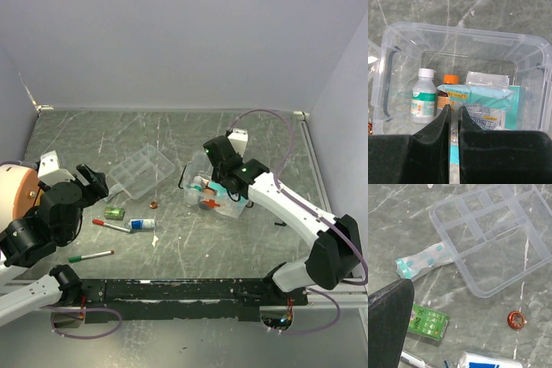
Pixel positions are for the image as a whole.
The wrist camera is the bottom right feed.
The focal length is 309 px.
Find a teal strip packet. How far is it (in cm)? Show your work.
Position in the image: (423, 261)
Endpoints: (397, 273), (447, 253)
Size in the image = √((447 − 397)² + (273 − 253)²) = 54 px
Actual size ≈ 7.7 cm
Depth = focal length × actual size ÷ size in the image = 309 × 7.7 ÷ 54 = 44.1 cm
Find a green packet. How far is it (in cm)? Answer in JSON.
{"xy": [428, 322], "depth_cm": 38.7}
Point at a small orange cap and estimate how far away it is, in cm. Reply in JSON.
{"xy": [516, 318], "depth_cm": 45.1}
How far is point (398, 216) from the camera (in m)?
0.447
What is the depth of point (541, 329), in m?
0.468
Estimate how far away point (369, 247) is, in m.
0.414
